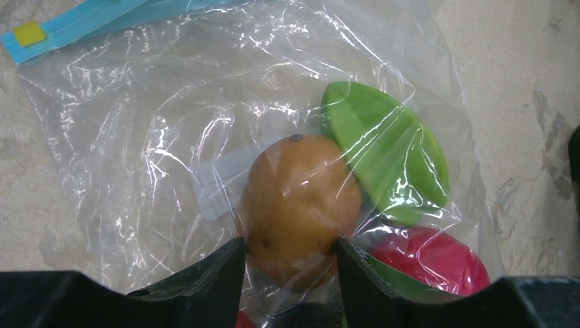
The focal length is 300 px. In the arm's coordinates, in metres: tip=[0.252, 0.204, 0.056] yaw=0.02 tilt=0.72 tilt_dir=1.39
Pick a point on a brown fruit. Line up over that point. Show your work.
Brown fruit: at (299, 208)
Spot straight below the gripper: (290, 240)
Offset right in the image ≈ 0.001 m
Offset up in the image ≈ 0.019 m
Image right, in the arm's axes = (cos(yaw), sin(yaw)) = (cos(0.02), sin(0.02)) = (1.000, 0.020)
Image up, in the arm's axes = (-sin(yaw), cos(yaw)) = (-0.020, 1.000)
Move = offset right × image right + offset up × image up = 0.001 × (1.000, 0.020) + 0.019 × (-0.020, 1.000) = (0.001, 0.019) m
New position = tip + move = (0.252, 0.204) + (0.001, 0.019) = (0.253, 0.223) m
Distance to move = √(0.001² + 0.019²) = 0.019 m
Lined up before the move (within 0.02 m)? 0.019 < 0.02, so yes
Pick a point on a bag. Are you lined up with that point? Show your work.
Bag: at (254, 119)
Spot straight below the gripper: (290, 240)
Offset right in the image ≈ -0.014 m
Offset up in the image ≈ 0.066 m
Image right, in the arm's axes = (cos(yaw), sin(yaw)) = (cos(0.02), sin(0.02)) = (1.000, 0.020)
Image up, in the arm's axes = (-sin(yaw), cos(yaw)) = (-0.020, 1.000)
Move = offset right × image right + offset up × image up = -0.014 × (1.000, 0.020) + 0.066 × (-0.020, 1.000) = (-0.015, 0.066) m
New position = tip + move = (0.252, 0.204) + (-0.015, 0.066) = (0.237, 0.270) m
Distance to move = √((-0.015)² + 0.066²) = 0.068 m
Lined up (within 0.02 m)? 0.068 ≥ 0.02, so no
